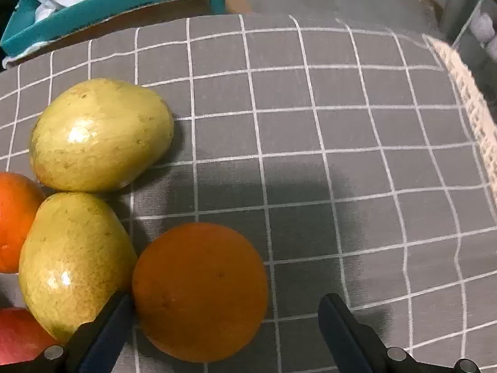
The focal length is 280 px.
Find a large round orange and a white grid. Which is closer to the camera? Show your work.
Large round orange: pixel (199, 287), depth ≈ 9.8 cm
White grid: pixel (297, 27), depth ≈ 16.2 cm
Depths: 9.8 < 16.2
Answer: large round orange
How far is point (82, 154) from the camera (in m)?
0.110
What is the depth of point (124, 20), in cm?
29.9
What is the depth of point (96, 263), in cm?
10.9
